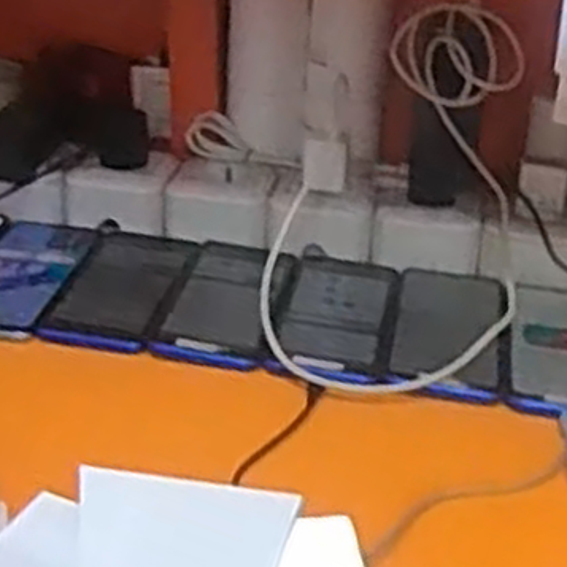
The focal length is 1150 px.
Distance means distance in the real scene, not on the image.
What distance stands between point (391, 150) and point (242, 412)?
347 mm

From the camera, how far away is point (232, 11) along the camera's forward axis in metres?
0.942

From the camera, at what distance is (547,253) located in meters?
0.880

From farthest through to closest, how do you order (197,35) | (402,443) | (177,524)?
(197,35)
(402,443)
(177,524)

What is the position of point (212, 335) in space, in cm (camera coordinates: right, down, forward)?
(-4.7, 3.3, 76.5)

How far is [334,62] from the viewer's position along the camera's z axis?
0.936m

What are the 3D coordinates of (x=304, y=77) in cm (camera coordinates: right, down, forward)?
(1.7, -17.2, 94.6)

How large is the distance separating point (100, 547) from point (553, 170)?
480mm

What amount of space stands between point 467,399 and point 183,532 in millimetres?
238

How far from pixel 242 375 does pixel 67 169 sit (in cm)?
28.2

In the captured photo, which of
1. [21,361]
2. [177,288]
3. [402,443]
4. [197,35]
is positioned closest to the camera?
[402,443]

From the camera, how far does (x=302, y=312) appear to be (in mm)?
807

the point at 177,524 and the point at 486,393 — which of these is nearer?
the point at 177,524

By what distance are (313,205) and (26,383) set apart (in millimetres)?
270

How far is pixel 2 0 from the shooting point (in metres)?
1.103

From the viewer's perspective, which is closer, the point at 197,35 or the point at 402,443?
the point at 402,443

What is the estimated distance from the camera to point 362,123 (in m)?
0.947

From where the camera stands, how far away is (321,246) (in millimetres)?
885

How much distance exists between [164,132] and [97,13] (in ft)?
0.712

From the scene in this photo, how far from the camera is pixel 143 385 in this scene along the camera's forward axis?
729 mm

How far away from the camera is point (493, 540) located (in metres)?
0.609

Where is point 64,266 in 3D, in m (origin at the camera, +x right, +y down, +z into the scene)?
(-0.162, -0.014, 0.854)

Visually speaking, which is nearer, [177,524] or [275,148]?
[177,524]
